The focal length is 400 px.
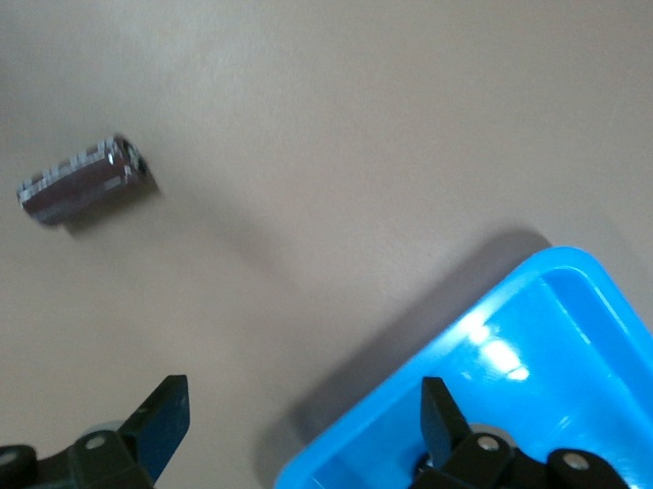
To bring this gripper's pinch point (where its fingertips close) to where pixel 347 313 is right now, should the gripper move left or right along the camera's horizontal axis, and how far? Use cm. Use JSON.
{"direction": "right", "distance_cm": 2.2}

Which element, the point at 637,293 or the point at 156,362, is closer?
the point at 156,362

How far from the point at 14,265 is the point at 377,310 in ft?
0.758

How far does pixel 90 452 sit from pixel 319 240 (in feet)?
0.586

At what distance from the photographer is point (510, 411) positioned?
0.289 metres

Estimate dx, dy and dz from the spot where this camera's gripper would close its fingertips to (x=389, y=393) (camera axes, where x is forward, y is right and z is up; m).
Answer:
(0.080, 0.047, -0.028)

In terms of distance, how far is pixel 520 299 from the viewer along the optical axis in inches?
10.96

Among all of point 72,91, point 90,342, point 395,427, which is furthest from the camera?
point 395,427

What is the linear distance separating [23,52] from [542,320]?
373 mm

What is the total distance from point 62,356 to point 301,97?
22.6cm

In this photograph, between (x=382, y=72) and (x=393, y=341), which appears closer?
(x=382, y=72)

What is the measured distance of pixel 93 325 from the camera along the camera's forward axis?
252mm

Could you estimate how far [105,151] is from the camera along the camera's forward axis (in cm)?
21.6

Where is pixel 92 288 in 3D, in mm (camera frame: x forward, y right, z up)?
(249, -151, -25)

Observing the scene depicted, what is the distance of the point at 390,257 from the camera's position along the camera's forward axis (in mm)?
267

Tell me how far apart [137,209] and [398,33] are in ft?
0.651

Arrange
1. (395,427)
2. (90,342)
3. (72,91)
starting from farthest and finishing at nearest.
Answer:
(395,427) → (90,342) → (72,91)

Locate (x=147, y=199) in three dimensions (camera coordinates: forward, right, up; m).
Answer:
(0.245, -0.114, 0.031)

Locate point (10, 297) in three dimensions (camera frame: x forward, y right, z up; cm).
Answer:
(24.5, -19.9, -3.1)

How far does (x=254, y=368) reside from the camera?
0.267 m

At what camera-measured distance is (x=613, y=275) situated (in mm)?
286

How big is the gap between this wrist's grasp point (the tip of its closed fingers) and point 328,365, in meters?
0.109

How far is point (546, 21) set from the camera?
0.258 m

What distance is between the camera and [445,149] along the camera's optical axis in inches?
10.29

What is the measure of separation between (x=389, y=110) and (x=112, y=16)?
0.174m

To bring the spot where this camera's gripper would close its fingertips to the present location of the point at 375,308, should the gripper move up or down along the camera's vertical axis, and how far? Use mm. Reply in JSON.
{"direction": "up", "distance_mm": 22}
